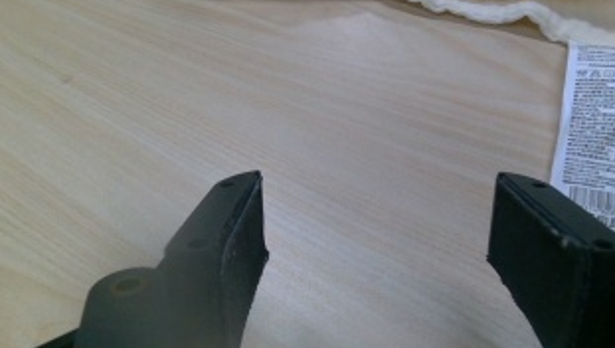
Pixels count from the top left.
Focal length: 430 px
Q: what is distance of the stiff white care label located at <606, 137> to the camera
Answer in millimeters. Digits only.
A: 145
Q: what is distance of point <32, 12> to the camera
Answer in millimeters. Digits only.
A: 259
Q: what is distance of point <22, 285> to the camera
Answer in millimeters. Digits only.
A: 150
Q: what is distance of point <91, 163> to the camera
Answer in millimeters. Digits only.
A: 179
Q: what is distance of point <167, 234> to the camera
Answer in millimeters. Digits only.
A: 152
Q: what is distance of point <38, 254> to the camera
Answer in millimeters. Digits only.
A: 157
